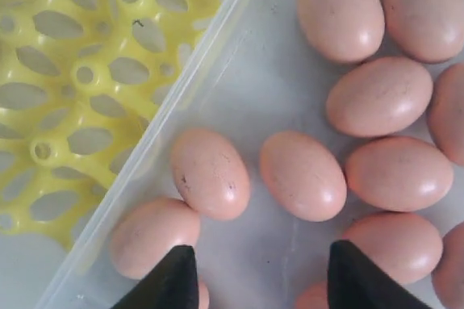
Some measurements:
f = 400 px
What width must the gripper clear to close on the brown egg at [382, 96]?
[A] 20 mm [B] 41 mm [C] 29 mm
B
